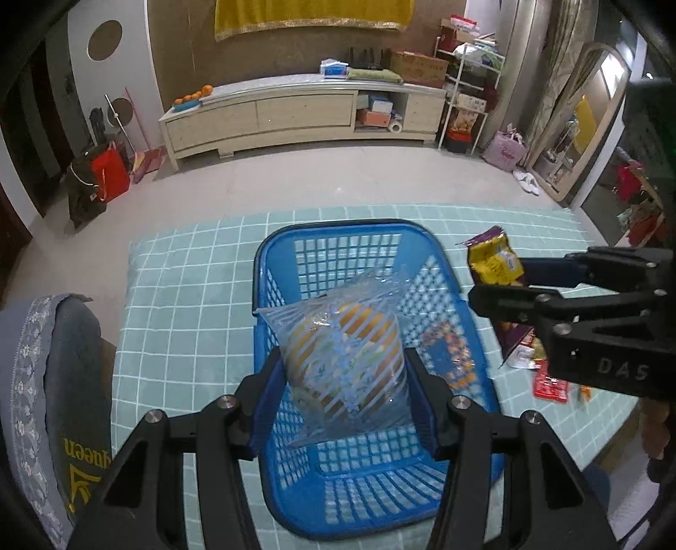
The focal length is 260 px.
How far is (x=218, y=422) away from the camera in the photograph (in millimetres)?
63

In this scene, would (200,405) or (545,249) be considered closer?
(200,405)

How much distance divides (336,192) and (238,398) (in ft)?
3.892

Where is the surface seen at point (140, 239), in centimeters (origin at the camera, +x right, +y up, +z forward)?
(-39.5, 8.7, 38.8)

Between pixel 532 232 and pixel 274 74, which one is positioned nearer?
pixel 532 232

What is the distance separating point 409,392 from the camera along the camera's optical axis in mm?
97

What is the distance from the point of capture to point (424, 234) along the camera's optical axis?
0.823 feet

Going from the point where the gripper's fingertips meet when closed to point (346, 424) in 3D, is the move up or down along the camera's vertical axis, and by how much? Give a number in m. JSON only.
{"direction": "down", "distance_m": 0.019}

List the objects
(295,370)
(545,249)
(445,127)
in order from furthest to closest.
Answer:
(445,127) → (545,249) → (295,370)

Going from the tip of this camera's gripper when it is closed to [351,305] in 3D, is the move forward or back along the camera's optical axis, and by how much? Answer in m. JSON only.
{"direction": "back", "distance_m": 0.025}

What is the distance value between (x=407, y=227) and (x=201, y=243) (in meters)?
0.331

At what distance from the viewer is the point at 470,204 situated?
0.488 meters

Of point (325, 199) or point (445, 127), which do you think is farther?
point (445, 127)

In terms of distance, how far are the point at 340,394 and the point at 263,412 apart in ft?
0.096

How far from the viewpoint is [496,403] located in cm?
16.0

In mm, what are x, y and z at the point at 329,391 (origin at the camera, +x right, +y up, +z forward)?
(-5, -40, 91)

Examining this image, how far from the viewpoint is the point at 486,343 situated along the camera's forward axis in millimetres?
320

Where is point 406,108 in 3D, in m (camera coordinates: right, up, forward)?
(0.385, 1.065, 1.277)

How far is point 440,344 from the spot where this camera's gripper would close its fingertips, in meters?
0.145

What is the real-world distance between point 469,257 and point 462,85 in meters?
1.693

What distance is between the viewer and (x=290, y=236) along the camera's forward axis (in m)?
0.241

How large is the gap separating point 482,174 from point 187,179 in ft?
5.956

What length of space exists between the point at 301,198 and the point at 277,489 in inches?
44.98

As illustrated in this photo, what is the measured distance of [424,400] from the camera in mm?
79

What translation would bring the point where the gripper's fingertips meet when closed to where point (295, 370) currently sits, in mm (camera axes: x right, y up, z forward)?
(-19, 0, -33)

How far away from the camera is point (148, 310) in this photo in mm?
311

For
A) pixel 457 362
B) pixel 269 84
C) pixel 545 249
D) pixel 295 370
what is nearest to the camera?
pixel 295 370
